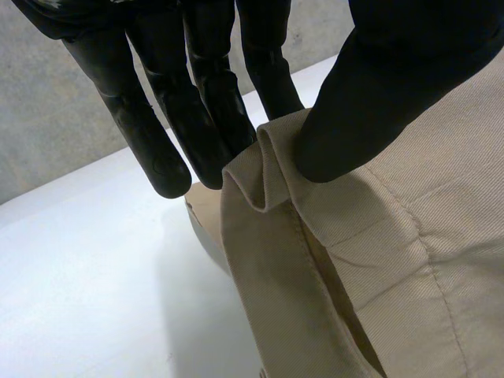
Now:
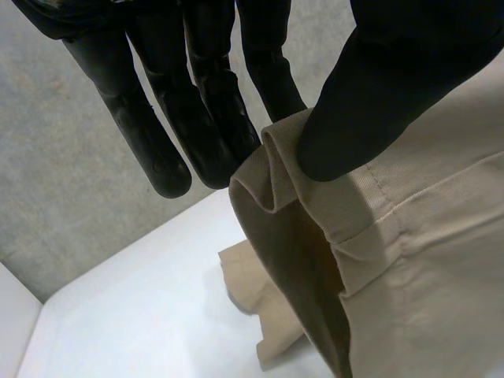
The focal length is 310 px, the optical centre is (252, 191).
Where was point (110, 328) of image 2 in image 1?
[50, 248]
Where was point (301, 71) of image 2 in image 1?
out of view
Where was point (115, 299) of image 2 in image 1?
[65, 215]
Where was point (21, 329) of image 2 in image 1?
out of view
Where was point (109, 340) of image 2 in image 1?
[45, 261]
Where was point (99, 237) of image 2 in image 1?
[61, 144]
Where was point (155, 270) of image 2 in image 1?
[120, 187]
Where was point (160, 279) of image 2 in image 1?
[124, 197]
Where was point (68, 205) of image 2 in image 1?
[21, 97]
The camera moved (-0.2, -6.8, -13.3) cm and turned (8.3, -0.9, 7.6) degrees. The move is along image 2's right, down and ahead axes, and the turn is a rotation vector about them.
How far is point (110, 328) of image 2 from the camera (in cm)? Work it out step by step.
Match in image 1: (50, 248)
Lens distortion: small
Corrected for the turn = (50, 248) rotated by (-8.3, 0.9, -7.6) degrees = (61, 322)
Shift in x = 61 - 110 = -49 px
Pixels from centre = 61 - 252 = -191 px
Depth = (focal length * move right - pixels from centre * move ahead) / shift = (310 * (-0.2) - (-191) * (-13.3)) / (-49) = (-62 - 2540.3) / (-49) = -2602.3 / (-49) = 53.1 cm
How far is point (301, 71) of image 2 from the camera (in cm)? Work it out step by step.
Match in image 1: out of view, so can't triangulate
Estimated depth: about 91.4 cm
